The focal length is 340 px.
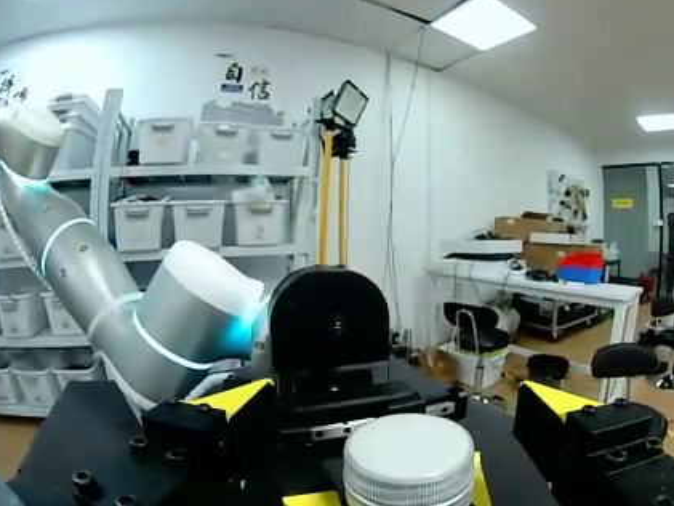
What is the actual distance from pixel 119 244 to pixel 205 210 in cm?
47.5

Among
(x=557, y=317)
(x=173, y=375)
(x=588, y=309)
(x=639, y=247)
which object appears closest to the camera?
(x=173, y=375)

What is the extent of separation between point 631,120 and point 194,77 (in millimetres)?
4727

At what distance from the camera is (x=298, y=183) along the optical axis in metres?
2.09

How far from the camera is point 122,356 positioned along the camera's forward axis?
0.856ft

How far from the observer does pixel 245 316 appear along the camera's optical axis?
1.020 ft

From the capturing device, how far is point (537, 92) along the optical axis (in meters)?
2.81

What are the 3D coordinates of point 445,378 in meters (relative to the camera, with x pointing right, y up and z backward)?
(0.692, -0.824, -2.014)

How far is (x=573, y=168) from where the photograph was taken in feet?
12.41

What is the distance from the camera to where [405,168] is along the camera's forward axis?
2.63 metres

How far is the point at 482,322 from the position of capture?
1505 mm

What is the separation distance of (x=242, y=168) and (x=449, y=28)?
1762mm

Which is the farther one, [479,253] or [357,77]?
[357,77]

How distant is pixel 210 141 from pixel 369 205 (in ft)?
4.26

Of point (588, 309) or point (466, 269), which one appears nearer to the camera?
point (466, 269)

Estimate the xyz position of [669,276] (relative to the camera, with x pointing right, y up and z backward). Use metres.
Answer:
(2.659, -0.151, -1.728)

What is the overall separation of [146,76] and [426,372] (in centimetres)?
283.0

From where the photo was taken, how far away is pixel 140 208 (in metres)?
1.41

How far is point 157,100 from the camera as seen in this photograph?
1878 millimetres

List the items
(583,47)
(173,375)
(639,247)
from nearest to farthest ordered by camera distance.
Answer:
1. (173,375)
2. (583,47)
3. (639,247)

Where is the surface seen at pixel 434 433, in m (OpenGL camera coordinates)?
(0.028, -0.055, -0.089)

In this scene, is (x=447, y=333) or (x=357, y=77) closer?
(x=357, y=77)

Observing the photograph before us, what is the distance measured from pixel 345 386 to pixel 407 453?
10.0 centimetres
